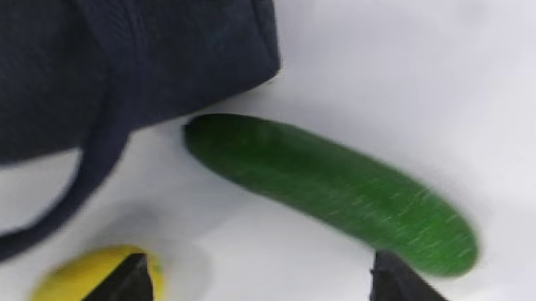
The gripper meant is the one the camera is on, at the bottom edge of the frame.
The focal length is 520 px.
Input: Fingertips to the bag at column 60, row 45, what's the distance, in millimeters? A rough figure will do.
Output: 124 mm
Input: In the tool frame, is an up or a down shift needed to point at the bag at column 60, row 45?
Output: up
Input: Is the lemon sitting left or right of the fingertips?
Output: left
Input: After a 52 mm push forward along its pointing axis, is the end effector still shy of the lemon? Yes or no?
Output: yes
